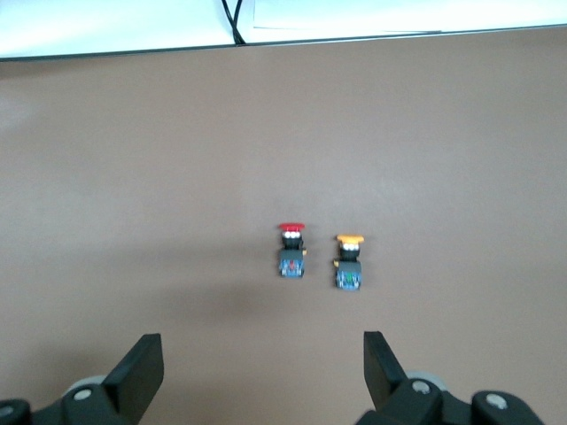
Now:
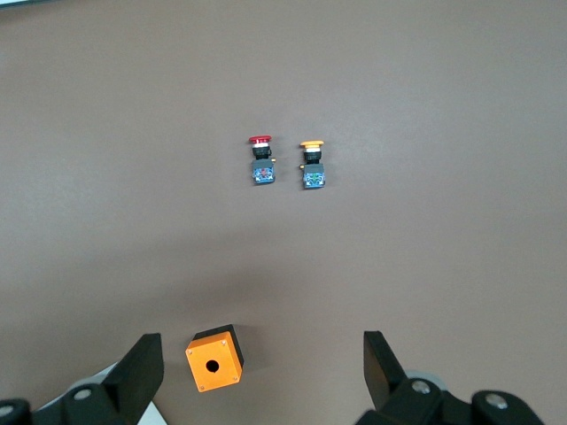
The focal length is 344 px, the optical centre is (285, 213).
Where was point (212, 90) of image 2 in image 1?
[244, 166]
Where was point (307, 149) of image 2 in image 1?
[344, 244]
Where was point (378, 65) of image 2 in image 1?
[432, 158]
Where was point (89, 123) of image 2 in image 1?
[106, 187]
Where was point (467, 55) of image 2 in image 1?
[534, 156]
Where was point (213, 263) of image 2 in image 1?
[222, 360]
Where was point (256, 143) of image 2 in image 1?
[287, 232]
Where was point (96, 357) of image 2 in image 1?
out of view
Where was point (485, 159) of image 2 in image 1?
[550, 276]
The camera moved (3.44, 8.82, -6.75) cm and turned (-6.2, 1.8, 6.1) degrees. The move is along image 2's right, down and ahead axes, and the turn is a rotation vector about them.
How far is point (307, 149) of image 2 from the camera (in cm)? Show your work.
In image 1: (344, 244)
Lens distortion: small
With the camera's turn undone = (344, 244) rotated by (6.2, -1.8, -6.1) degrees = (334, 201)
Parallax in y = 201 − 149 = 52 px
Pixels from centre = 201 − 213 = -12 px
Depth = (focal length × move down − pixels from centre × move ahead) ÷ parallax = (344 × 8.82 − (-12) × (-6.75)) ÷ 52 = (3034.08 − 81) ÷ 52 = 2953.08 ÷ 52 = 56.8 cm
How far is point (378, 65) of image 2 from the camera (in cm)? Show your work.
In image 1: (432, 158)
Lens distortion: small
With the camera's turn undone = (432, 158) rotated by (6.2, -1.8, -6.1) degrees = (414, 105)
Parallax in y = 105 − 65 = 40 px
Pixels from centre = 105 − 213 = -108 px
Depth = (focal length × move down − pixels from centre × move ahead) ÷ parallax = (344 × 8.82 − (-108) × (-6.75)) ÷ 40 = (3034.08 − 729) ÷ 40 = 2305.08 ÷ 40 = 57.6 cm
